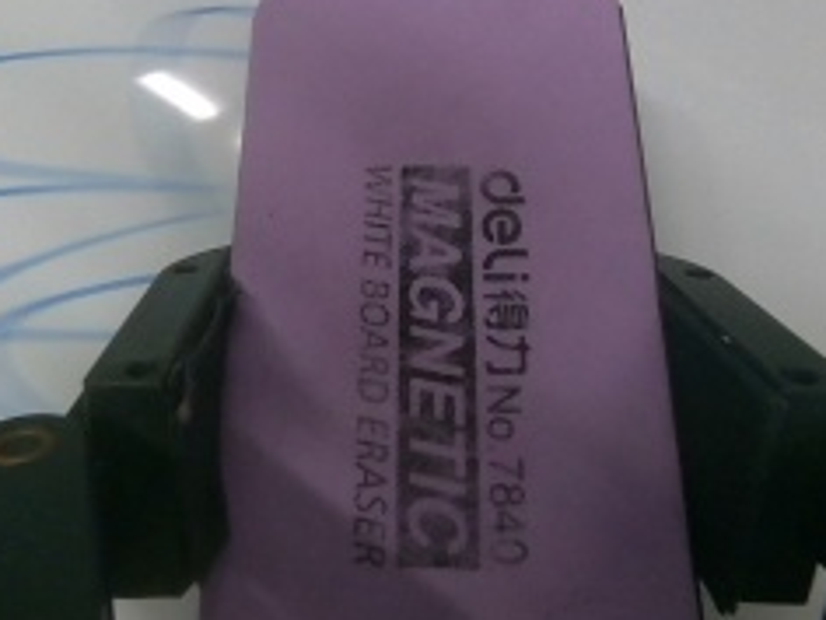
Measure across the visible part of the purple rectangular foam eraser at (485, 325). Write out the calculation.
Actual size: about 4.3 cm
Edges: (231, 329), (654, 323)
Apparent size = sqrt((654 - 231)^2 + (329 - 323)^2) = 423 px
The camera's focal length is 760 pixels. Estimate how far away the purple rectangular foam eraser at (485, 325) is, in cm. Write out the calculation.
Distance = focal length * actual size / apparent size = 760 * 4.3 / 423 = 7.7 cm
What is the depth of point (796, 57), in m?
0.135
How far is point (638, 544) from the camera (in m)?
0.070
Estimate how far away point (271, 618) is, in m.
0.071
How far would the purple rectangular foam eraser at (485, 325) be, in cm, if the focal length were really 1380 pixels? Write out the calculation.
Distance = focal length * actual size / apparent size = 1380 * 4.3 / 423 = 14.0 cm
